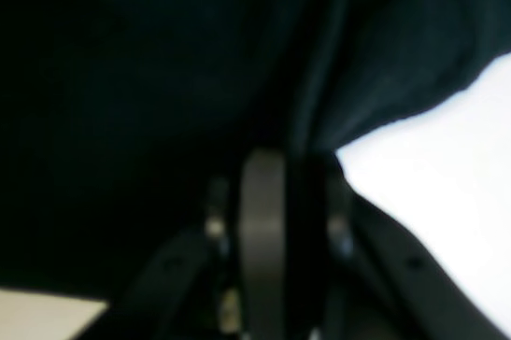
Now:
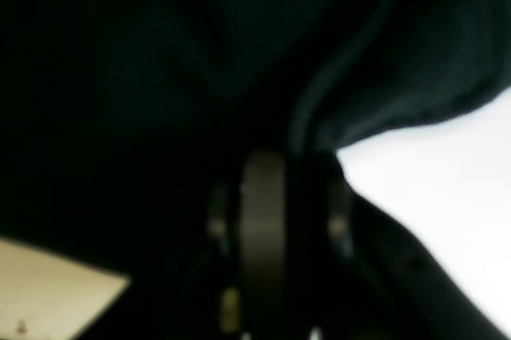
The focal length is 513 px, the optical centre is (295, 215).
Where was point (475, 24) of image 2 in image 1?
moved
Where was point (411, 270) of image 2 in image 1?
on the gripper
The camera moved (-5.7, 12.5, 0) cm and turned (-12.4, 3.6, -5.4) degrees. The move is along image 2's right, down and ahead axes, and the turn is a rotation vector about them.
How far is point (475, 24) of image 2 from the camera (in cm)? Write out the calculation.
Same point in image 1: it moved, so can't triangulate
Depth by eye: about 13.3 cm
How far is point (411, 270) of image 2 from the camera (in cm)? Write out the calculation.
Same point in image 1: it moves with the camera, so can't triangulate
Depth by eye: about 7.9 cm
